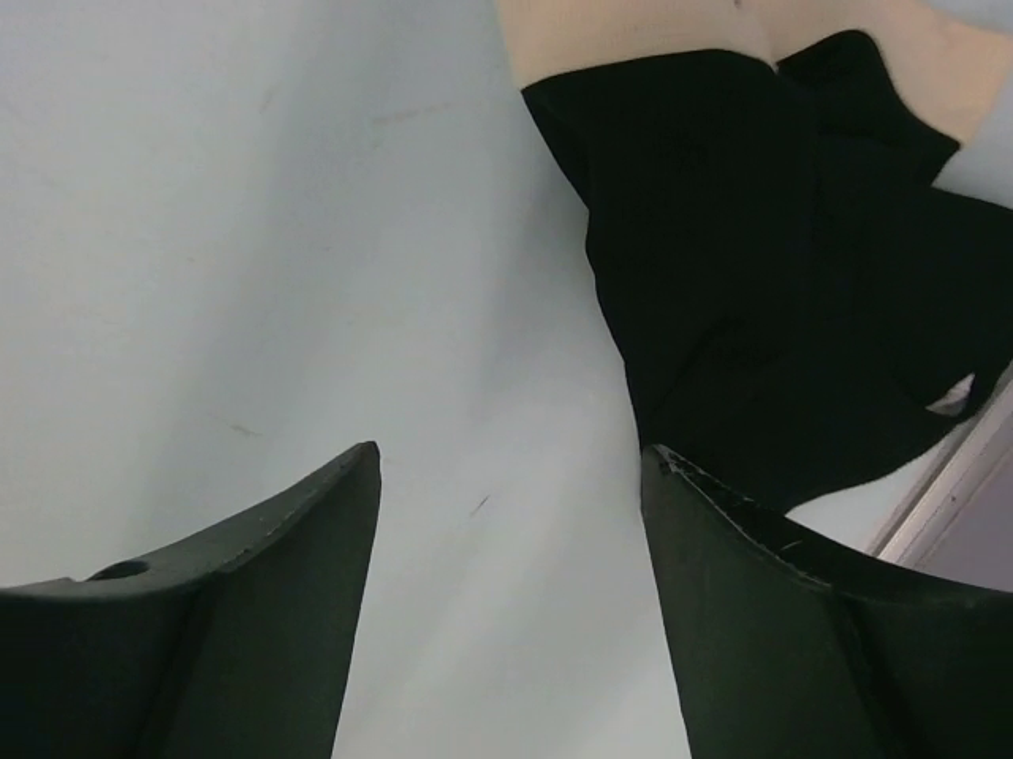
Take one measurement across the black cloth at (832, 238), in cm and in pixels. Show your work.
Real size ~ 13.0 cm
Edges: (605, 315), (957, 196)
Apparent size = sqrt((957 - 605)**2 + (315 - 196)**2) = 372 px
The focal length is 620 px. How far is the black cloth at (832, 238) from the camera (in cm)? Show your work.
Depth = focal length * real size / apparent size = 620 * 13.0 / 372 = 21.7 cm
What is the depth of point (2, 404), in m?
0.253
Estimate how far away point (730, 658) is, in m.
0.087
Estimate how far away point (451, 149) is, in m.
0.220
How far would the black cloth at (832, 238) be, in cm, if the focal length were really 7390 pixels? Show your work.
Depth = focal length * real size / apparent size = 7390 * 13.0 / 372 = 258.3 cm
